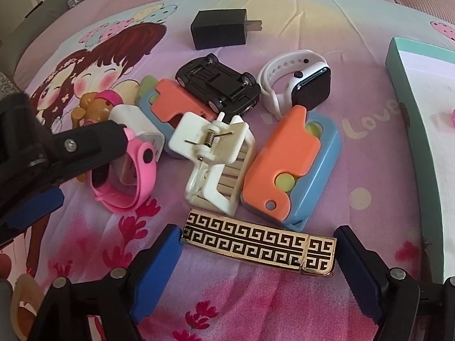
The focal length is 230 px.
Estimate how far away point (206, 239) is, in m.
0.110
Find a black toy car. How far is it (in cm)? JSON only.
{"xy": [230, 92], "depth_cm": 14.0}
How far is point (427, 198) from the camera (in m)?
0.100
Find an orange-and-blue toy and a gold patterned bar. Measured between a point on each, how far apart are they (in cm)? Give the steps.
Orange-and-blue toy: at (285, 182), depth ≈ 11.9 cm
Gold patterned bar: at (228, 236), depth ≈ 11.0 cm
Difference across the image ≈ 4.0 cm
Depth difference = 11.9 - 11.0 = 0.9 cm
Distance = √(difference across the image² + depth difference²) = √(4.0² + 0.9²) = 4.1 cm
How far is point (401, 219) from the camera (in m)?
0.114
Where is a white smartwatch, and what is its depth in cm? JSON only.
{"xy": [307, 88], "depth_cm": 13.6}
